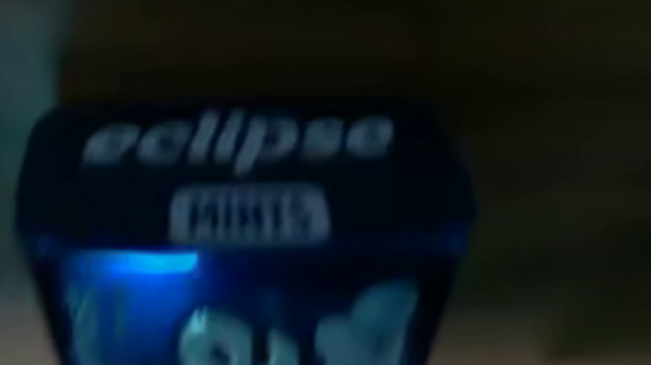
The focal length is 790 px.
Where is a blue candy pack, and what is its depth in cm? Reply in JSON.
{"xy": [243, 231], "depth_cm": 6.9}
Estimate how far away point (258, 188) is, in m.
0.071
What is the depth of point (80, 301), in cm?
7.2
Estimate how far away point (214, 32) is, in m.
0.077
